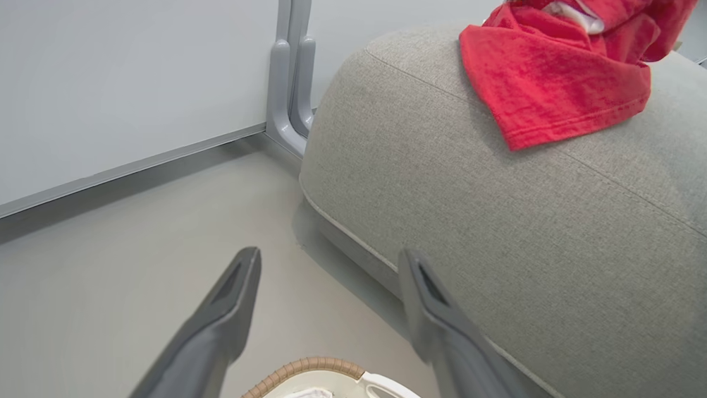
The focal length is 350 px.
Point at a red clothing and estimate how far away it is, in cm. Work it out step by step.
Pixel: (559, 89)
Edges: (471, 83), (675, 39)
Span in pixels = √((675 − 471)² + (83 − 39)²) = 209 px
Real span ≈ 18.1 cm
Depth = focal length × real span ÷ span in pixels = 350 × 18.1 ÷ 209 = 30.3 cm
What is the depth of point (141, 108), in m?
0.48
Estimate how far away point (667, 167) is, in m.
0.27
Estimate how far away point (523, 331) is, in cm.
33.6
